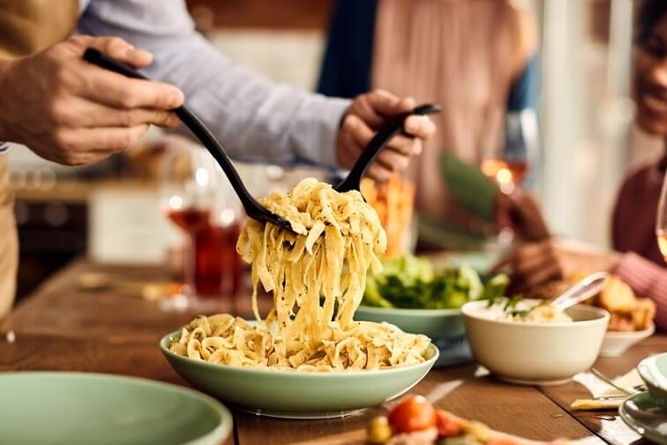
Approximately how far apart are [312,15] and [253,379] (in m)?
5.03

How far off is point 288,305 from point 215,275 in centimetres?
97

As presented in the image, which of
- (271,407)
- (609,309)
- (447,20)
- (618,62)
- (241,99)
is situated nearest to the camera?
(271,407)

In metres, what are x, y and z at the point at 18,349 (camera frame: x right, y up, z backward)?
(-0.47, -0.19, -1.32)

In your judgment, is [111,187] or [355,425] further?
[111,187]

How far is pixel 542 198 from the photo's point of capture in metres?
5.08

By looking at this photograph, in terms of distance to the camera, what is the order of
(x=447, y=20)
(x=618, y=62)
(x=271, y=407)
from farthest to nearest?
(x=618, y=62) > (x=447, y=20) > (x=271, y=407)

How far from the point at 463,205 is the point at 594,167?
2.57 meters

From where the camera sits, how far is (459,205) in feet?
9.86

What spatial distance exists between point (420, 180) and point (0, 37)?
1.96 metres

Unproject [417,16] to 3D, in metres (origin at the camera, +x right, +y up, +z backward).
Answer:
(0.33, 0.81, -3.47)

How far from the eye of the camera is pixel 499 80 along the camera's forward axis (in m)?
3.35

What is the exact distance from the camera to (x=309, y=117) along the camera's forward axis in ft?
5.47

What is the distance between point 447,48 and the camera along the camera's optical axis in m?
3.41

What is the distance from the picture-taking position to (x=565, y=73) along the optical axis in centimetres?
516

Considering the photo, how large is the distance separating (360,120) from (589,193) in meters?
3.92

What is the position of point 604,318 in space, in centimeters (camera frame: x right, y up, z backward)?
(36, -13, -117)

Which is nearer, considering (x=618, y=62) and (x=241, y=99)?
(x=241, y=99)

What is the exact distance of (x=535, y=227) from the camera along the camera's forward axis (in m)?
2.16

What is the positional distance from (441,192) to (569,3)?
8.29 ft

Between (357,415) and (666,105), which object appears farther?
(666,105)

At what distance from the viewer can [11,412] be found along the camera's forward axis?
28.9 inches

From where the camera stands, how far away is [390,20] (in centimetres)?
341
